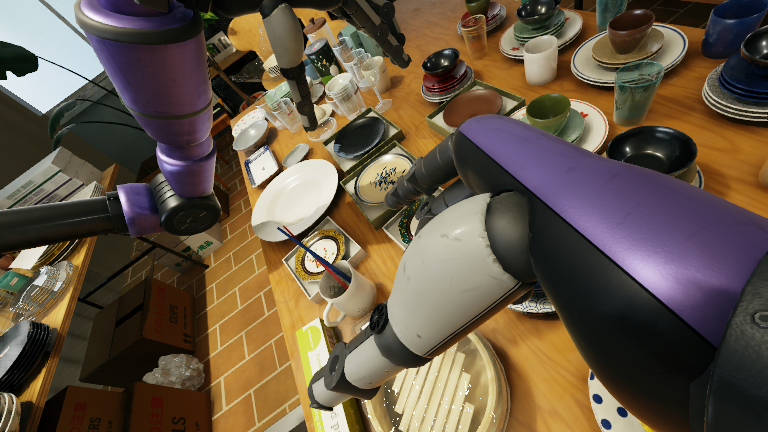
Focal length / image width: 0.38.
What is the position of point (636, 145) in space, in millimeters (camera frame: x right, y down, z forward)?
(403, -112, 492)

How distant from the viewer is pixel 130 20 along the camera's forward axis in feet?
1.233

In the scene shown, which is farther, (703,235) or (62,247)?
(62,247)

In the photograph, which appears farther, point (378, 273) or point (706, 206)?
point (378, 273)

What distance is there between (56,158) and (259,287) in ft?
3.805

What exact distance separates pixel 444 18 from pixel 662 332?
1.344 m

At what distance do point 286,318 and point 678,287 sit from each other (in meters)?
0.690

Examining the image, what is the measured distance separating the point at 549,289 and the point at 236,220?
241.0 cm

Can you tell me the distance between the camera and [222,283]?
6.250ft

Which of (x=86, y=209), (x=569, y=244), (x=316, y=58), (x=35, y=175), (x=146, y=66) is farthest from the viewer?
(x=35, y=175)

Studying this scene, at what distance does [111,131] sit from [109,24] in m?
3.305

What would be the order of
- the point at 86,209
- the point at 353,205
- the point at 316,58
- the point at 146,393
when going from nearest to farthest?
the point at 86,209, the point at 353,205, the point at 316,58, the point at 146,393

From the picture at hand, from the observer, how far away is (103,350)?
150.3 cm

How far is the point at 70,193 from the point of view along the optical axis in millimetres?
1571

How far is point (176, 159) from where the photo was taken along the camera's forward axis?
55.8cm

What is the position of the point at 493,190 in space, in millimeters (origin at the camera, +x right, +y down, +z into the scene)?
(51, -12, 144)

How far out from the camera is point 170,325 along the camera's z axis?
1.640 meters

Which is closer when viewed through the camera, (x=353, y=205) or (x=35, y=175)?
(x=353, y=205)

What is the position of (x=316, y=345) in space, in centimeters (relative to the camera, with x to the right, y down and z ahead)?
(-11.8, 22.7, 54.2)

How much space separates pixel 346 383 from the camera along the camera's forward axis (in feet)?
0.620

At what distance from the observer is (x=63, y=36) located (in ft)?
7.845

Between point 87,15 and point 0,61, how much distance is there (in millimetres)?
2553

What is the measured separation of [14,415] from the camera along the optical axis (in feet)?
2.463
